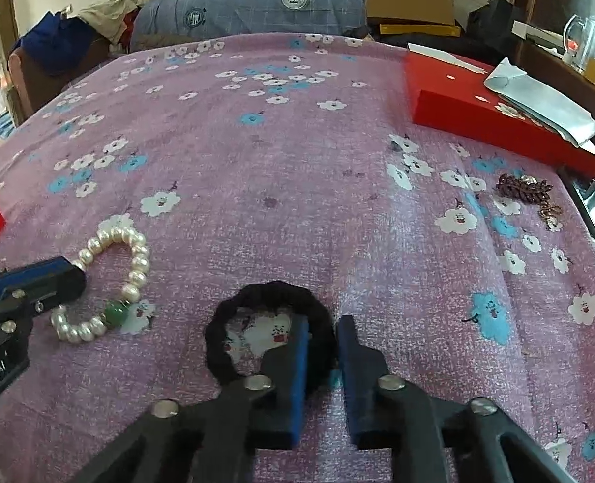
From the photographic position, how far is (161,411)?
0.06 meters

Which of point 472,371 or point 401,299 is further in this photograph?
point 401,299

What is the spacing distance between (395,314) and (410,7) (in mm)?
1153

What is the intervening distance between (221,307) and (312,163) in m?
0.12

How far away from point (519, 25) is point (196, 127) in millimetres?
1135

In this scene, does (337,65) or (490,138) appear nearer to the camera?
(490,138)

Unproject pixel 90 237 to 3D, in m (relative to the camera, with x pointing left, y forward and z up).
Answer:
(0.135, 0.163, 0.003)

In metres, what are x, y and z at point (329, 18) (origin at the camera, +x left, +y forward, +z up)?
(-0.125, 1.099, 1.018)

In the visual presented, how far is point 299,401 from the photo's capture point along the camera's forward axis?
74mm

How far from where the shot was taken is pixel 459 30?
0.78 meters

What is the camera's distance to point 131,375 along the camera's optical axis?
0.363 feet

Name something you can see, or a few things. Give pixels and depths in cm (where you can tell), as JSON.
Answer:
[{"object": "flat red box lid", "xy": [486, 123], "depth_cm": 22.3}, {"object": "bracelet", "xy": [139, 258]}]

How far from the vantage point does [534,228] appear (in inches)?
6.54

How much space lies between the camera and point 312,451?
0.09m

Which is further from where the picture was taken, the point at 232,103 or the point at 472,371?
the point at 232,103

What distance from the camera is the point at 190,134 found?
9.27 inches

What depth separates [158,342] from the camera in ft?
0.40

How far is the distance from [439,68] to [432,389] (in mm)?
339
